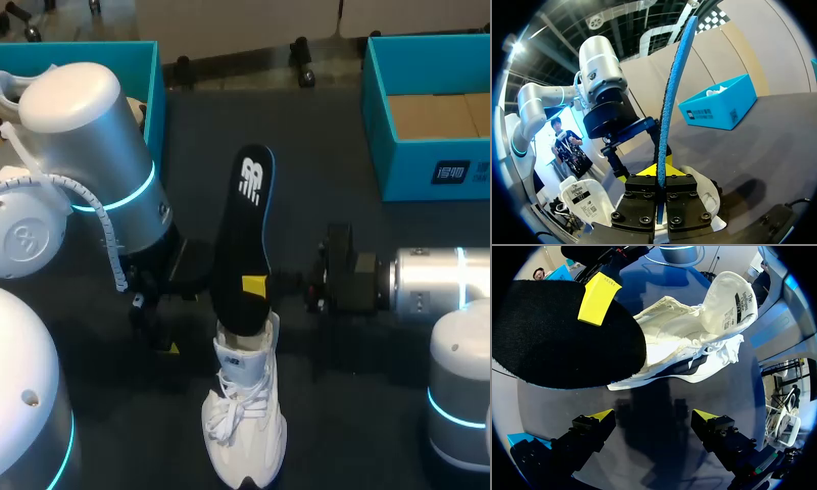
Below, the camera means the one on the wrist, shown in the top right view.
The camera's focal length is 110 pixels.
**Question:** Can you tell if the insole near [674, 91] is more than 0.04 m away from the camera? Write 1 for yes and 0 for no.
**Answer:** 1

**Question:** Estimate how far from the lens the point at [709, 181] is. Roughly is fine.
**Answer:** 0.11 m

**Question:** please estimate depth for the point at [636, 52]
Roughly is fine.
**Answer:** 4.83 m

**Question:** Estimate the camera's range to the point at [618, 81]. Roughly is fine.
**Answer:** 0.18 m

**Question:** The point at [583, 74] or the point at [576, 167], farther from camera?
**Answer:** the point at [576, 167]

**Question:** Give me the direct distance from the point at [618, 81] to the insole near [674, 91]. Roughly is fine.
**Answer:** 0.15 m

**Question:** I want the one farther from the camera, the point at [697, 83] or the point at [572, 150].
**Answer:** the point at [697, 83]

